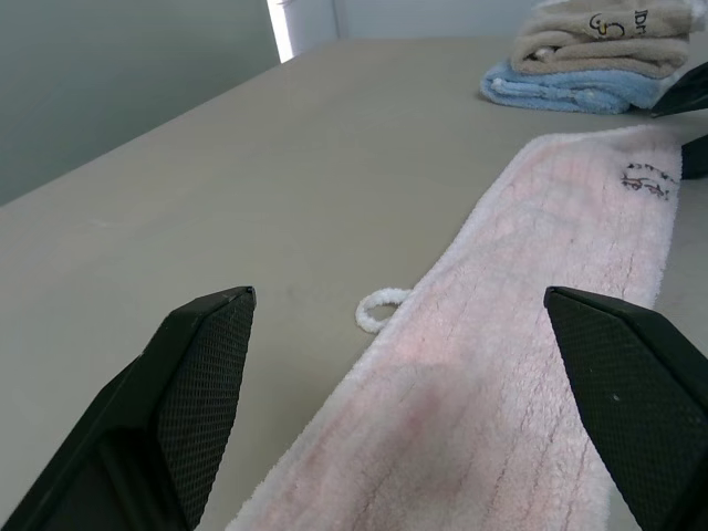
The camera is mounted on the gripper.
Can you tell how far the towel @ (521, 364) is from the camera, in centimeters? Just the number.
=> 19.7
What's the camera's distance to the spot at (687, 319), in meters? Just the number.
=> 0.207
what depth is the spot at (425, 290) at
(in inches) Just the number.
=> 9.4
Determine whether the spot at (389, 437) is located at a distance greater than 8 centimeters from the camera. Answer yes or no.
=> yes
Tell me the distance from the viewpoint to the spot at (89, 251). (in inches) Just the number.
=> 12.5
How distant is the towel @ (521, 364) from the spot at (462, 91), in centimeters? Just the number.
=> 35.8
